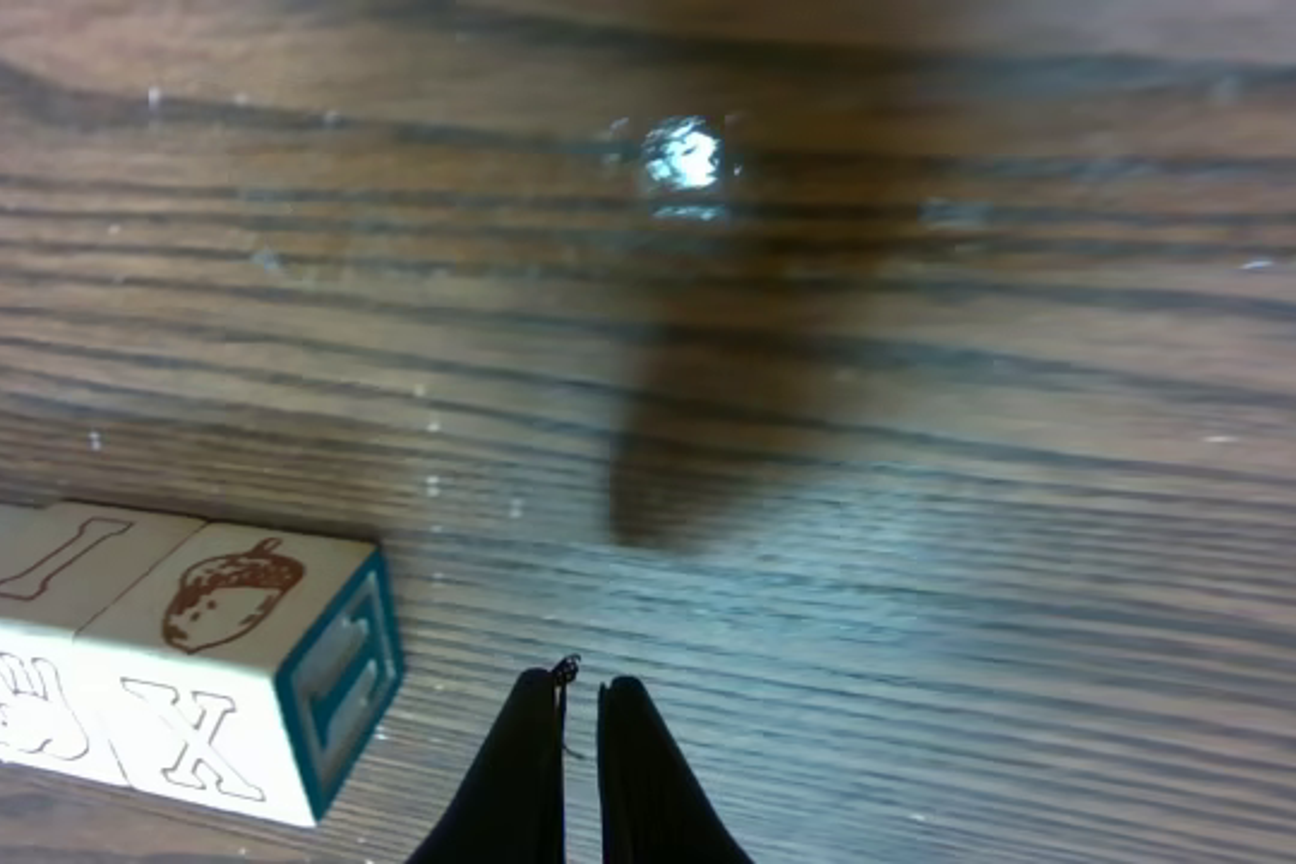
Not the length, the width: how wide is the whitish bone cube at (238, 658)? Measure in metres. ~0.045 m
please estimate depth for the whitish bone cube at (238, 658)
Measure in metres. ~0.098 m
